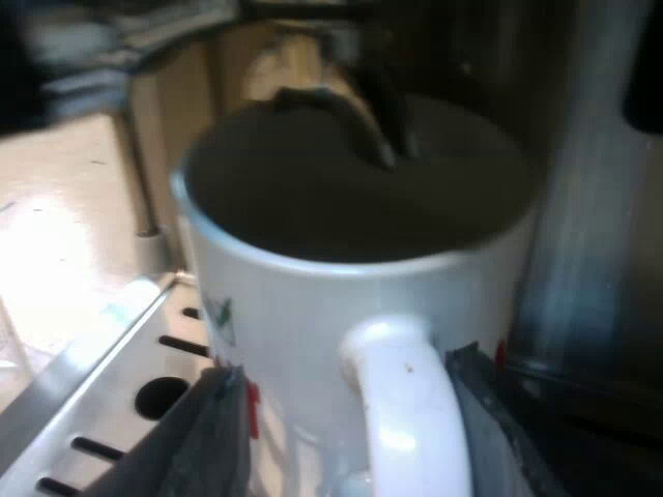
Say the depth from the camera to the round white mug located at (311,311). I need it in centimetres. 12.0 cm
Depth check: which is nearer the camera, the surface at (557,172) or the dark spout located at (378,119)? The dark spout located at (378,119)
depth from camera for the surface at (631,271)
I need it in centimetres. 18.7 cm
